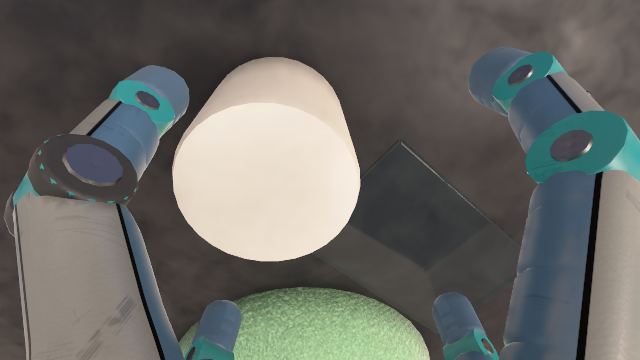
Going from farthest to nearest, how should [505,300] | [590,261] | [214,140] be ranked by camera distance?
[505,300], [214,140], [590,261]

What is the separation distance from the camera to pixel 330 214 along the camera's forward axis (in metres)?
0.198

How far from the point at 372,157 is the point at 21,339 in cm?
40.1

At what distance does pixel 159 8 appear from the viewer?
23.3cm

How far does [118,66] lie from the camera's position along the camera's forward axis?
0.249 metres

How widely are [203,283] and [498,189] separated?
0.923 ft

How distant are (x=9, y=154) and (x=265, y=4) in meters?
0.224

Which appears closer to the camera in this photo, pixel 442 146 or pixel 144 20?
pixel 144 20

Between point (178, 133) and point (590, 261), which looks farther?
point (178, 133)

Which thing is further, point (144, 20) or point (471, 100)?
point (471, 100)

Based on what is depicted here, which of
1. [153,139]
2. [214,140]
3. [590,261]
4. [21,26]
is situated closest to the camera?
[590,261]

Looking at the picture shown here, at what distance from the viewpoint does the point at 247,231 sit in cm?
19.9

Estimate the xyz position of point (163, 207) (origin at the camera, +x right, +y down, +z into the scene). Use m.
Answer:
(-0.131, 0.023, 0.306)

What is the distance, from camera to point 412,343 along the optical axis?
0.369m

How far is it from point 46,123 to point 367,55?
0.775ft

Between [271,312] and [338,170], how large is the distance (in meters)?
0.206

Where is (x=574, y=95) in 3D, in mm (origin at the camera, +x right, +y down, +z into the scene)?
(45, -15, 65)

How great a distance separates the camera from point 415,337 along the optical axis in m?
0.380

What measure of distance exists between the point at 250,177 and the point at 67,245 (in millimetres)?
134

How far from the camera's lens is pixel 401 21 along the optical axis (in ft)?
0.801

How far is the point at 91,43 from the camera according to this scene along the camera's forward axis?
9.51 inches

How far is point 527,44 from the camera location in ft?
0.838

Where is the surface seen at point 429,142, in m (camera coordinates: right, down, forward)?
(0.086, -0.030, 0.289)
